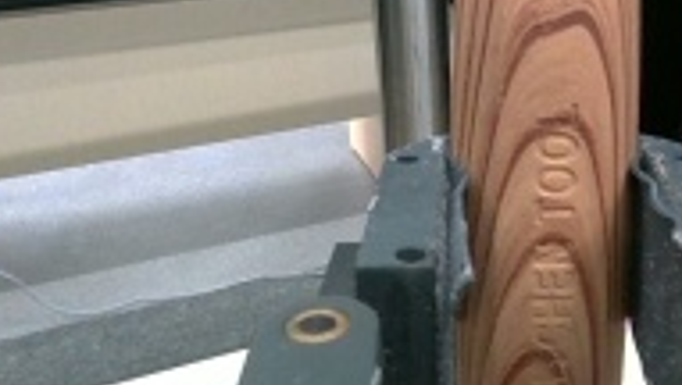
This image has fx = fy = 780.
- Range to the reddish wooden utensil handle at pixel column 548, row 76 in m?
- About 0.1 meters
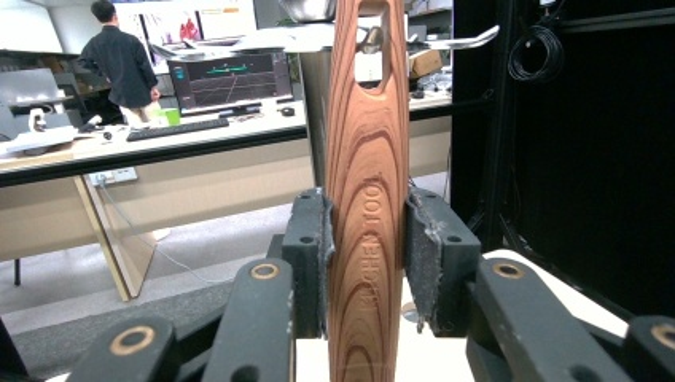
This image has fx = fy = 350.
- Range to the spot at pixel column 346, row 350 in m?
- About 0.1 meters
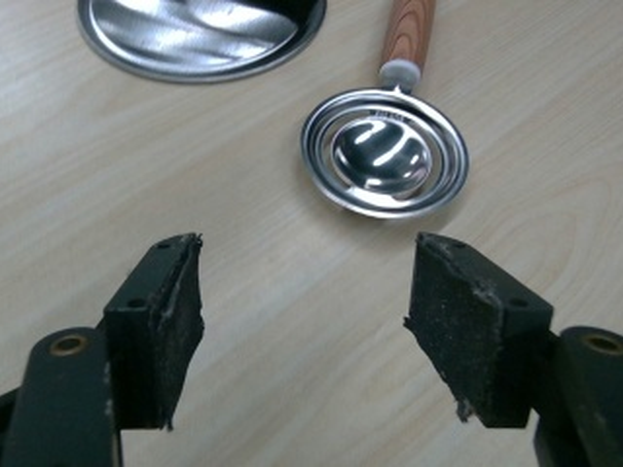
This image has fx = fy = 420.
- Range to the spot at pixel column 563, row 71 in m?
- About 0.3 meters
